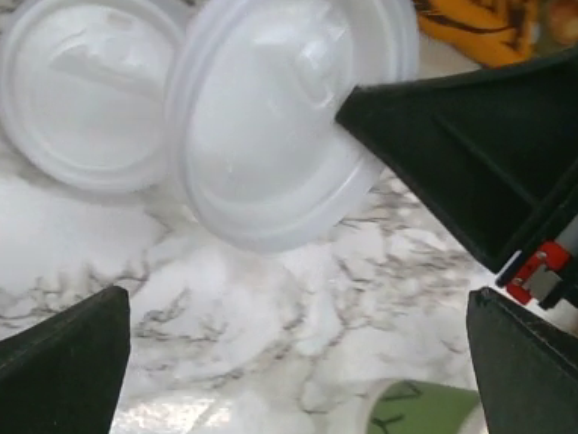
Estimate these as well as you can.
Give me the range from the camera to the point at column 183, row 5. 0.334 m
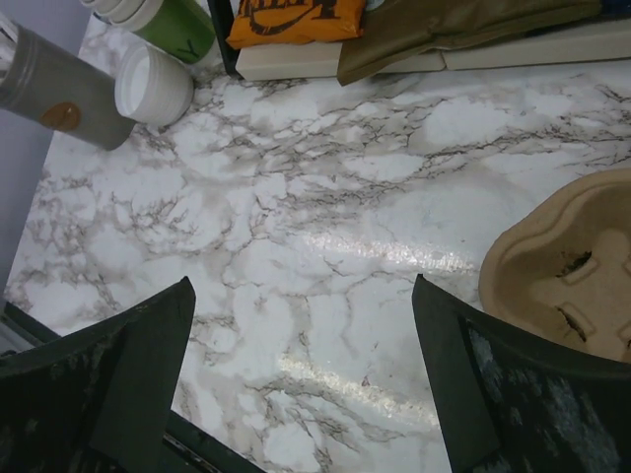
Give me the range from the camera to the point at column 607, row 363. 0.070 m
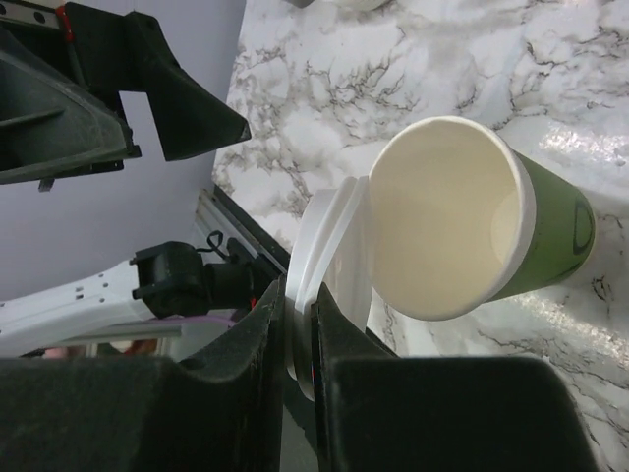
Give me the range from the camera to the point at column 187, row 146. 0.263 m
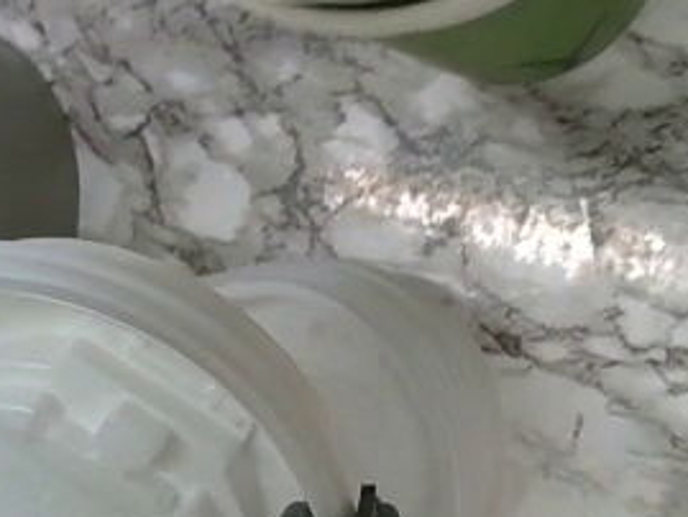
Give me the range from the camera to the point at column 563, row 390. 0.243 m
